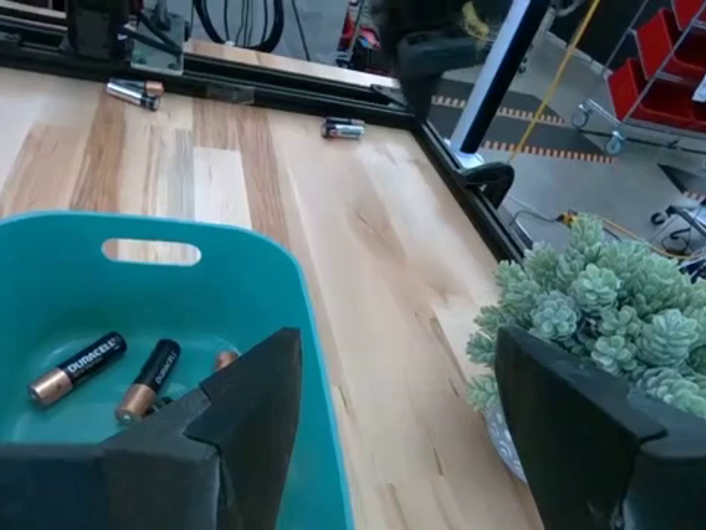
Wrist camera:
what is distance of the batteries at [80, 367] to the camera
roughly 23.7 cm
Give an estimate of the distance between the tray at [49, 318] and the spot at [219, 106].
roughly 34.2 cm
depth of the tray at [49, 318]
roughly 24.2 cm
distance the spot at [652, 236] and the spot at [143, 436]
roughly 321.0 cm
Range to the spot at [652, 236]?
roughly 274.1 cm
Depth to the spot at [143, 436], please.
roughly 6.1 cm
